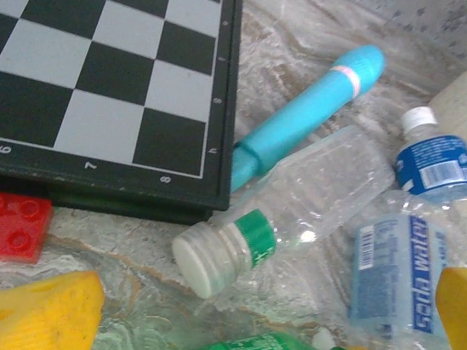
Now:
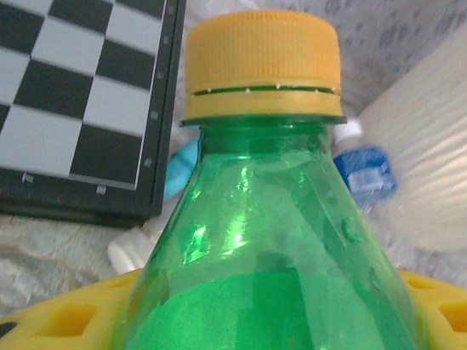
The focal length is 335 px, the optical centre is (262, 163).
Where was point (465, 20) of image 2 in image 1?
out of view
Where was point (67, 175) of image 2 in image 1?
[130, 163]
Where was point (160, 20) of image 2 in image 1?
[219, 2]
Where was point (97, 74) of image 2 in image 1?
[158, 57]
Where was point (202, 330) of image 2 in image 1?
out of view
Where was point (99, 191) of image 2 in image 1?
[163, 180]
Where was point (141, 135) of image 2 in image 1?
[205, 122]
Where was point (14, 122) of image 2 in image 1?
[77, 107]
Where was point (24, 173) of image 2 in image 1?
[87, 160]
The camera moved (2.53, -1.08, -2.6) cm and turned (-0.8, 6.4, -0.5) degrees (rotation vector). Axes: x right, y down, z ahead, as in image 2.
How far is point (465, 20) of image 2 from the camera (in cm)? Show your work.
Match in image 1: out of view, so can't triangulate
Depth: about 52.1 cm
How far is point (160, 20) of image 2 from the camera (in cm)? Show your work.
Match in image 1: (219, 2)
Lens distortion: small
Without the rotation = (219, 2) rotated by (0.8, -6.4, 0.5) degrees = (181, -8)
Shift in y = -8 - 20 = -28 px
Pixels from centre = -8 - 163 = -171 px
Depth = (focal length * move down - pixels from centre * move ahead) / shift = (335 * (-1.08) - (-171) * (-2.6)) / (-28) = (-361.8 - 444.6) / (-28) = -806.4 / (-28) = 28.8 cm
